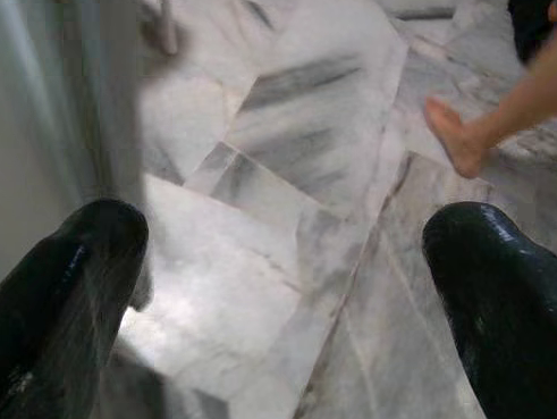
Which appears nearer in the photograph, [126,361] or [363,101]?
[126,361]

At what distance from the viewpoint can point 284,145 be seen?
0.976 metres

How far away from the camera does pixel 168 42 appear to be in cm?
98.8

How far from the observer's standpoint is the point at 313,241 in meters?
0.891

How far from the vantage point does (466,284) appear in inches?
3.47

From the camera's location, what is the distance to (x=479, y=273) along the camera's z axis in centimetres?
8.4

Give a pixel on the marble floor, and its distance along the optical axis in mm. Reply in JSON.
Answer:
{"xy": [314, 135], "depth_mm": 1010}

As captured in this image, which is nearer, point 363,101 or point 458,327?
point 458,327

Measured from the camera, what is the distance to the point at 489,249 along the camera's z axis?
3.29 inches

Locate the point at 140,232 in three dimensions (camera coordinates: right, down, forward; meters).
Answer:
(-0.030, 0.005, 0.100)

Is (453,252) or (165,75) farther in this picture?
(165,75)

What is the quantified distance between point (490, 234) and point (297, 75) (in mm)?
1044

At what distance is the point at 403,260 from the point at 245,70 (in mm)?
538

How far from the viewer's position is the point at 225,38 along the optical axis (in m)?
1.078

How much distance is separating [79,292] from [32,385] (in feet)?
0.049

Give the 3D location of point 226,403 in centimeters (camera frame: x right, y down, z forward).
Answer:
(-8.2, 30.3, 72.1)

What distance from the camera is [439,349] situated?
0.854 m

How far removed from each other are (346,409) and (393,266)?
0.282m
